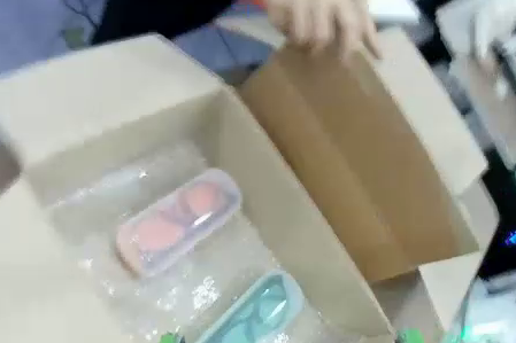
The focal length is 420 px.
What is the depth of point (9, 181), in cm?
35.0
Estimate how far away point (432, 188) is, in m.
0.440
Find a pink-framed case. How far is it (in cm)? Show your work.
Location: (177, 221)
Edge pixels: (163, 198), (195, 245)
Size in the image = sqrt((195 - 163)**2 + (245 - 198)**2) = 57 px
True size ~ 6.2 cm
Depth = focal length * true size / size in the image = 420 * 6.2 / 57 = 45.7 cm
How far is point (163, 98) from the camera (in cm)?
39.2
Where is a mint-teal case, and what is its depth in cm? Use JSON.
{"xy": [243, 329], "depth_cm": 43.3}
